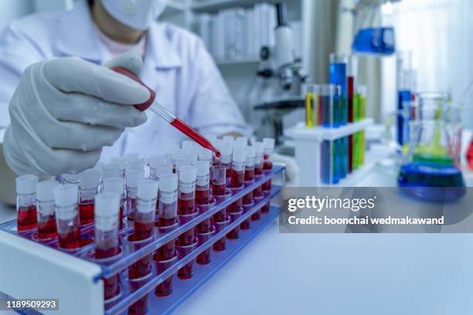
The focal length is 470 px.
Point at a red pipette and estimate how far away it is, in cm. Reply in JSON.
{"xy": [167, 113], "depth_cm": 38.6}
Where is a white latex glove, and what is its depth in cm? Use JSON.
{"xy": [71, 113], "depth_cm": 38.4}
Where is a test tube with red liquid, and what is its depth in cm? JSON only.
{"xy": [167, 225], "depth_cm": 34.3}
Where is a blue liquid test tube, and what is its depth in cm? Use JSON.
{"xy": [403, 93], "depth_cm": 73.3}
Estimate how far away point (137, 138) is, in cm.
81.7
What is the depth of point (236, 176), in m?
0.418
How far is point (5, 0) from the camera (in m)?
1.008
